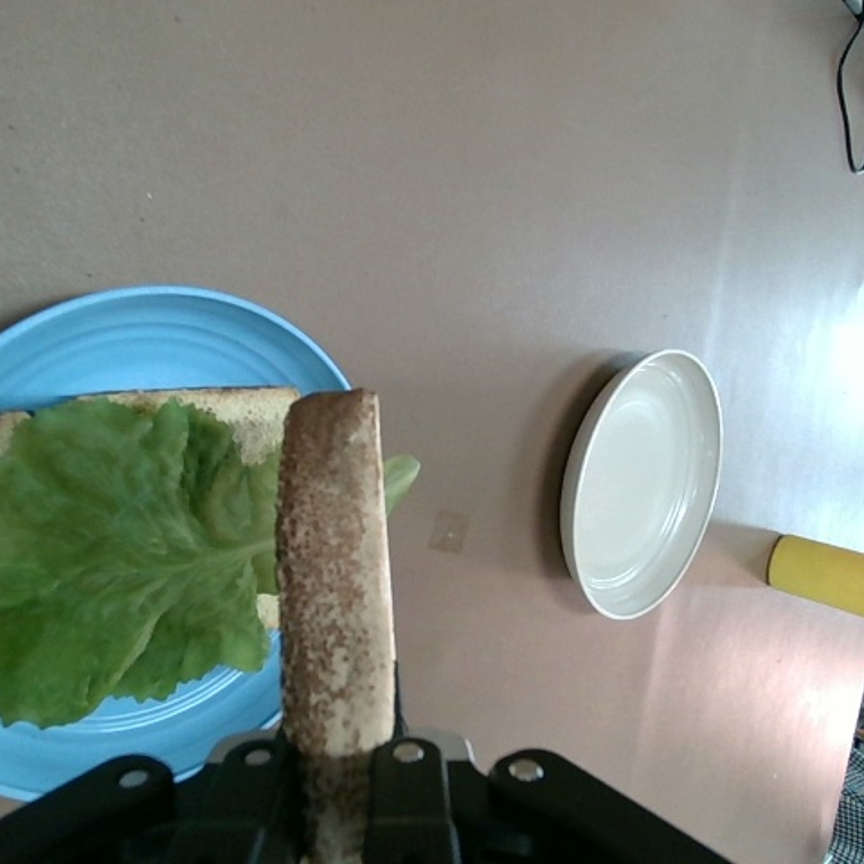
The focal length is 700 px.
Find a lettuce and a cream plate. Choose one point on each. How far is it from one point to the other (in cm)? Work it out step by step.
Lettuce: at (116, 540), depth ≈ 22.6 cm
Cream plate: at (639, 485), depth ≈ 53.2 cm
Offset in the image plane ≈ 27.7 cm
Depth offset = 53.2 − 22.6 = 30.6 cm
Distance = √(offset in the image plane² + depth offset²) = √(27.7² + 30.6²) = 41.3 cm
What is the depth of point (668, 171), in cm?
49.7
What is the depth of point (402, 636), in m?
0.397
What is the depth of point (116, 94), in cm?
25.0
